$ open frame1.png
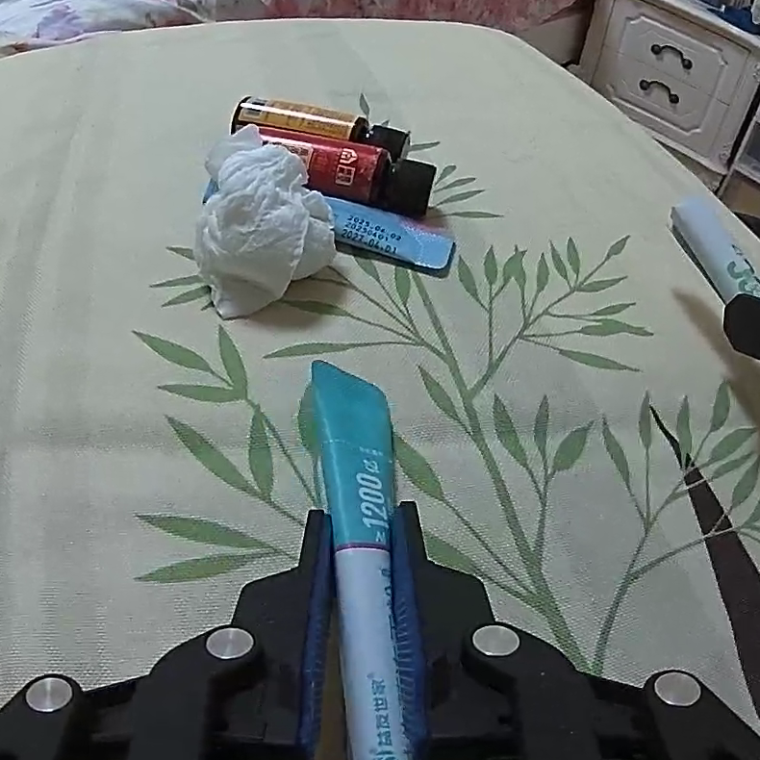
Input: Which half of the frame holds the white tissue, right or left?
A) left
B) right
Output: A) left
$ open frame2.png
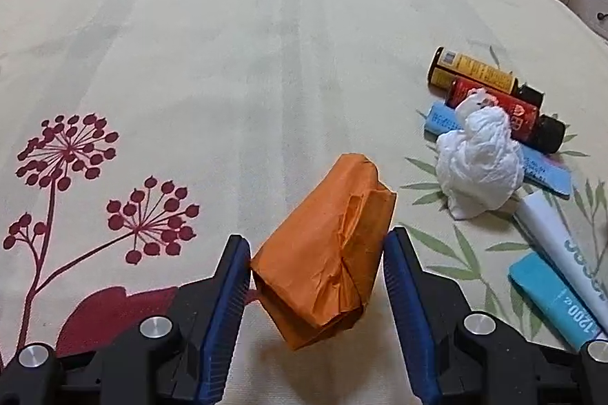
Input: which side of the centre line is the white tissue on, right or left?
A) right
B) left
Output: A) right
